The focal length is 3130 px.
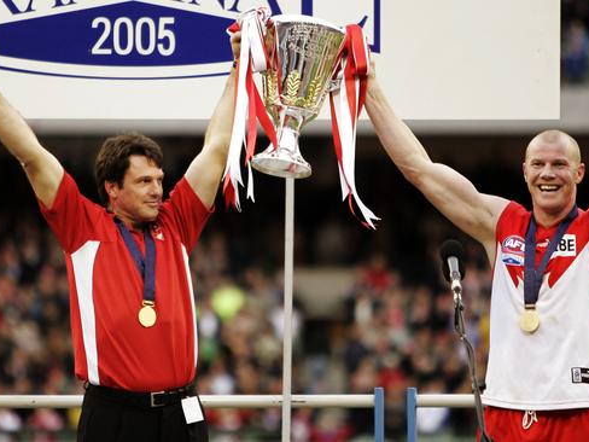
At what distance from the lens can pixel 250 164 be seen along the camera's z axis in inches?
443

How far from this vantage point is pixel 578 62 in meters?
38.6

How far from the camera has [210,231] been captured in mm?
40105

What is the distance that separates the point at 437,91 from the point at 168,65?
1.22 m

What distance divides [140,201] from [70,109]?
8.38 feet

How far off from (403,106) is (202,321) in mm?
19025

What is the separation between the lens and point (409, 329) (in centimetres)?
3308

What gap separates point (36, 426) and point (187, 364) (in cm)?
1670

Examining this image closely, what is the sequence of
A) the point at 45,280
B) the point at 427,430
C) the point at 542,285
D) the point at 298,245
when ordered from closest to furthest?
the point at 542,285 → the point at 427,430 → the point at 45,280 → the point at 298,245

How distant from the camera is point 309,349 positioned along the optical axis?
35.9 meters

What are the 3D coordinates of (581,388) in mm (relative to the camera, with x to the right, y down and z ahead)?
(1040, 607, 11335)

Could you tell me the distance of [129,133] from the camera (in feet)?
39.5

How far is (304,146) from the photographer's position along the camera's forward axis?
43.0 m

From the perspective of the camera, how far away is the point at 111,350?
11.3 m

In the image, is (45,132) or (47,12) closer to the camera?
(47,12)

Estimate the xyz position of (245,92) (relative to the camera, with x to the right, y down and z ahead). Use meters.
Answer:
(-0.19, -0.49, 11.89)

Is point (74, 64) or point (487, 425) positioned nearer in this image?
point (487, 425)

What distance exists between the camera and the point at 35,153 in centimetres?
1135

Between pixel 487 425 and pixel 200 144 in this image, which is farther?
pixel 200 144

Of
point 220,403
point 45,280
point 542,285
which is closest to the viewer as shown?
point 542,285

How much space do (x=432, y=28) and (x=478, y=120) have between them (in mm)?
480

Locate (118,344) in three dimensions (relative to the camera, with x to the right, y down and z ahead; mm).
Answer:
(-631, 445, 11241)

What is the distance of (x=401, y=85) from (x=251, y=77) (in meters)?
2.15
